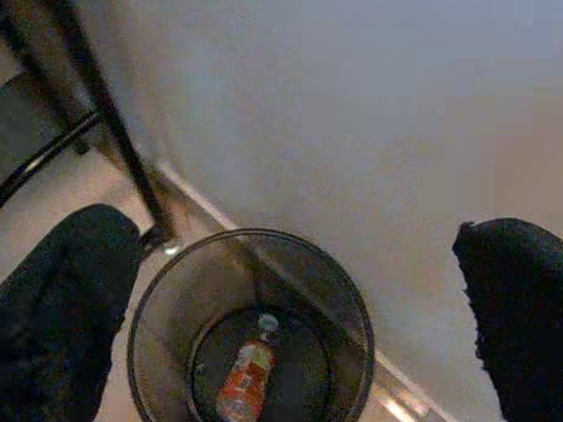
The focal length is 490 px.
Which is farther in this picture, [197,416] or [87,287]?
[197,416]

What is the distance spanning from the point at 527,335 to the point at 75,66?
0.47 m

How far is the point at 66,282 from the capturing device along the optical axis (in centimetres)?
7.4

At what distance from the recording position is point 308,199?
46.3 centimetres

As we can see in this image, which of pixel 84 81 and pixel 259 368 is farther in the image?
pixel 259 368

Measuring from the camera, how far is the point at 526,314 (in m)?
0.08

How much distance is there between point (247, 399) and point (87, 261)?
1.996ft

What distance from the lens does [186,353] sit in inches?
27.17

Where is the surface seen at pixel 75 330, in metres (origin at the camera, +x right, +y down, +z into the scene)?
(-0.030, 0.018, 0.071)

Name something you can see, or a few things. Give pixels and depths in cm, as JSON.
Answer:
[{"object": "bottle", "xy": [244, 379], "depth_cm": 65.7}]

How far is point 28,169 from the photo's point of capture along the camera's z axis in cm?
49.3

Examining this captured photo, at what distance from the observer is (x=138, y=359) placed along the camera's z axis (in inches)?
21.21

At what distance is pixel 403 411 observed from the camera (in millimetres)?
699

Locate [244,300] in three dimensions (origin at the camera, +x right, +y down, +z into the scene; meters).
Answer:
(-0.056, 0.133, 0.734)

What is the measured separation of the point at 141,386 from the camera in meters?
0.52

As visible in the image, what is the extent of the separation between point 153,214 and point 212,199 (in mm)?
105

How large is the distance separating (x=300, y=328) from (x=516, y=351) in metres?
0.65

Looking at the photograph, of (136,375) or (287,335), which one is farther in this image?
(287,335)
